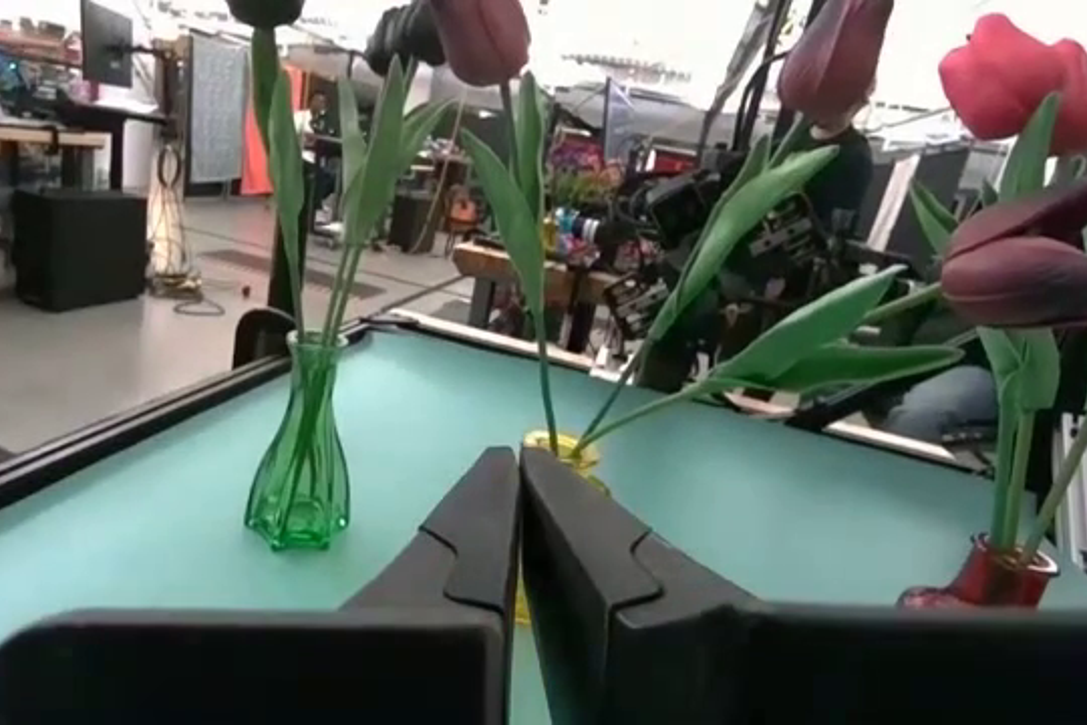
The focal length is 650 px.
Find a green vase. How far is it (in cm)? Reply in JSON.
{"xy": [300, 500], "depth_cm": 40.5}
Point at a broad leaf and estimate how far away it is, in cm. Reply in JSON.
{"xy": [824, 321], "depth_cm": 26.6}
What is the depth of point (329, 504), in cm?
41.5
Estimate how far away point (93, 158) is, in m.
3.551
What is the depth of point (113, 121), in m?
3.809
